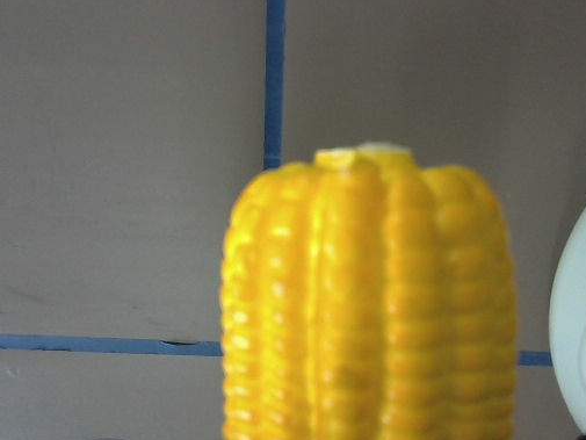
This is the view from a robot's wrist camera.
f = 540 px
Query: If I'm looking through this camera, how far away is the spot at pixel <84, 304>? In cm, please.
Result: Its depth is about 32.9 cm.
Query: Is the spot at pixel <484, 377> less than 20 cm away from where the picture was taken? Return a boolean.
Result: True
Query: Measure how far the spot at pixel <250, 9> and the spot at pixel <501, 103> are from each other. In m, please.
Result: That's roughly 0.147 m.
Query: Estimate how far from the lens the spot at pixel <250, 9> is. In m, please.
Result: Somewhere near 0.285 m.
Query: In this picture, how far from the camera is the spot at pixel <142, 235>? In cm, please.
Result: It's roughly 31.8 cm from the lens.
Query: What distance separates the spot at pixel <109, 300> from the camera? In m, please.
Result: The camera is 0.328 m from the spot at pixel <109, 300>.
